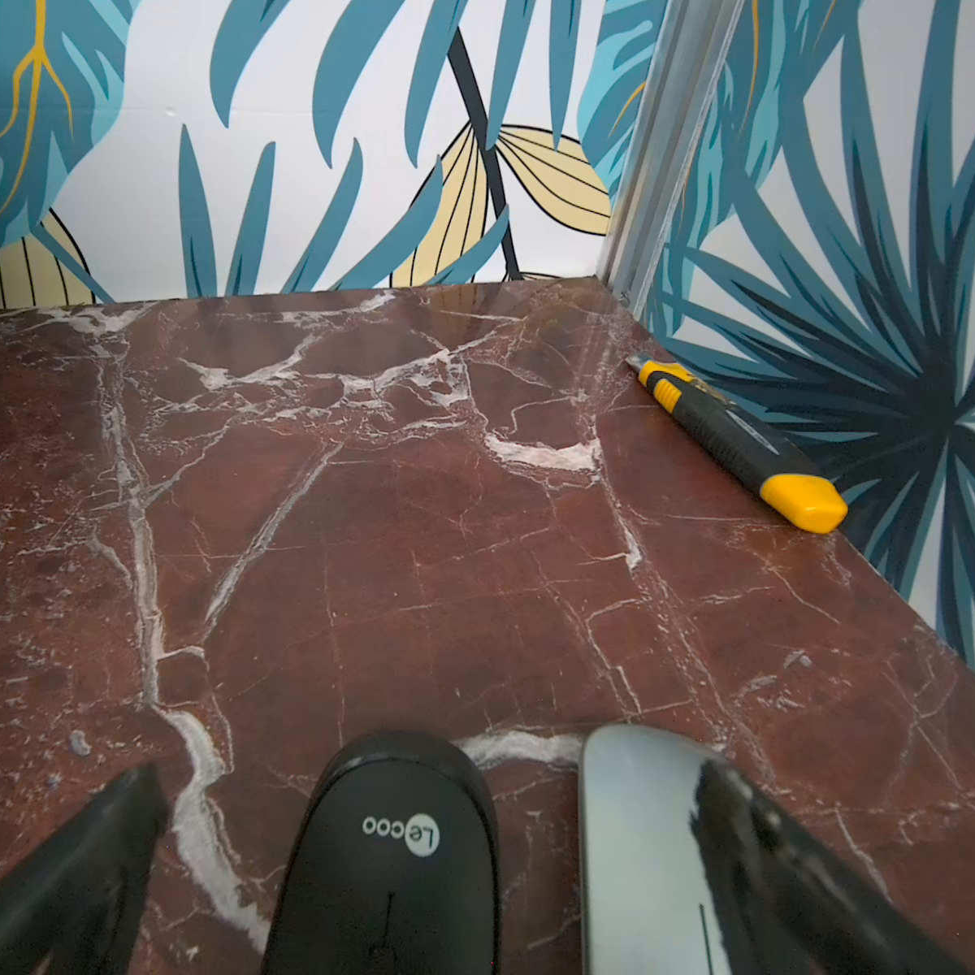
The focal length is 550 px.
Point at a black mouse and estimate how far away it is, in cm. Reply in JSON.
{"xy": [387, 902], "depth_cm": 13.7}
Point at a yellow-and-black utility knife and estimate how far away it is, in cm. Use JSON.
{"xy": [750, 448], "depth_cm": 28.9}
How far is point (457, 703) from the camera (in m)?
0.205
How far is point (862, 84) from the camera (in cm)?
29.7
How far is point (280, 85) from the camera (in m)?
0.361
